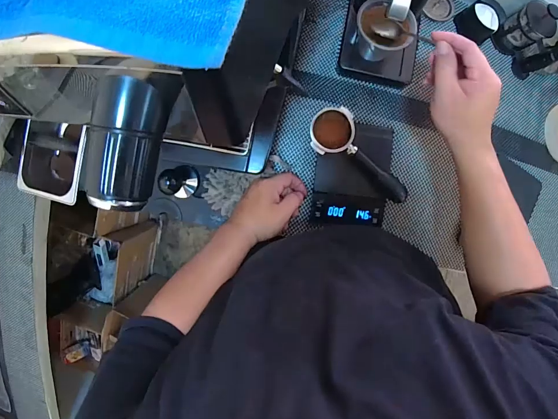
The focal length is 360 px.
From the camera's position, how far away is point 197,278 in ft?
1.581

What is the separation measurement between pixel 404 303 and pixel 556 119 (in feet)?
1.980

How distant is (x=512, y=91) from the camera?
0.592m

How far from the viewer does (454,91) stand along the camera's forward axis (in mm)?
345

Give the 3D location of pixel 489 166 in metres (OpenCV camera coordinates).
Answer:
(0.249, -0.052, 0.368)

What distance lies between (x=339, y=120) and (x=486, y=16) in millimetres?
361

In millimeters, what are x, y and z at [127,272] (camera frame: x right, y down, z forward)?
(-554, 225, 1197)

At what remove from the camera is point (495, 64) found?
1.922 feet

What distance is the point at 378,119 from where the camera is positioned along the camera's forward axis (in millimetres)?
590

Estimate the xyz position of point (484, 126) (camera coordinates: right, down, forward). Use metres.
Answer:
(0.234, -0.096, 0.350)

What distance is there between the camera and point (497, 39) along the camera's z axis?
22.20 inches

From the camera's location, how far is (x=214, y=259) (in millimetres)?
510

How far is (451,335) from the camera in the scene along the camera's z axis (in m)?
0.250

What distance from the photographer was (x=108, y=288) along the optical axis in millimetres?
1163

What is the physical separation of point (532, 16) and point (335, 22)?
1.221 ft

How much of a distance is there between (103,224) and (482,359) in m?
1.107
